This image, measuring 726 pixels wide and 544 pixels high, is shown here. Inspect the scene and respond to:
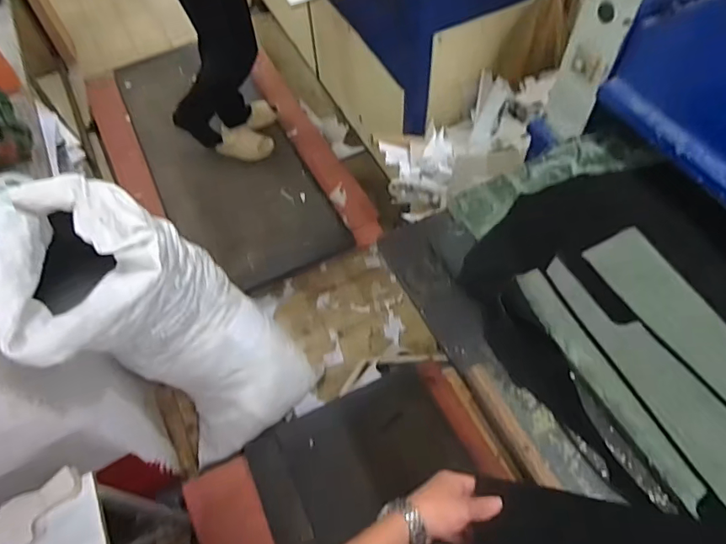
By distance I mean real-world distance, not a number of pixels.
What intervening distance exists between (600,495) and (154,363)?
1.18 meters

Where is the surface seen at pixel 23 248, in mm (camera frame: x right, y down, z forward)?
(-603, -42, 849)

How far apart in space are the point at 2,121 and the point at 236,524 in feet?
4.46

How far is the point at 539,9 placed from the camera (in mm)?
1517

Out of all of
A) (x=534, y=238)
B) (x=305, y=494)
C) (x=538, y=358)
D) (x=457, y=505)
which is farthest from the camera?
(x=305, y=494)

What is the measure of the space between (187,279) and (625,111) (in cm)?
108.6

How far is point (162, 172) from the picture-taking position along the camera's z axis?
2167mm

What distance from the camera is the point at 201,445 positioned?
5.229 feet

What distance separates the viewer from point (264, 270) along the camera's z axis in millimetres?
1927

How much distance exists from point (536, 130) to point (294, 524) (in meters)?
1.22

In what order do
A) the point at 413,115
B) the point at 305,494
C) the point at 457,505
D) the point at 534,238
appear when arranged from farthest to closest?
the point at 413,115 > the point at 305,494 > the point at 534,238 > the point at 457,505

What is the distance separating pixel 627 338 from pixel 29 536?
108.3 cm

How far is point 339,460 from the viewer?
4.858 feet

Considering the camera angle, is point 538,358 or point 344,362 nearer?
point 538,358

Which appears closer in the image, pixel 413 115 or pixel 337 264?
pixel 413 115

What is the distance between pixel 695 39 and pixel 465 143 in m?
1.00

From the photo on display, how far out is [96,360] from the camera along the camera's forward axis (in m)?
1.30

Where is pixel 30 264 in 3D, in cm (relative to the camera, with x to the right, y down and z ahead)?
(-60.4, -1.3, 87.0)

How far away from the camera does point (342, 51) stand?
6.570 ft

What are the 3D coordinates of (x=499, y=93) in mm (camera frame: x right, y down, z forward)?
(433, -573, 1608)

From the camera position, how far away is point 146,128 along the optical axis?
230.0cm

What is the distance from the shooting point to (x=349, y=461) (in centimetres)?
148.0

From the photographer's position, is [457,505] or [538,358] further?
[538,358]
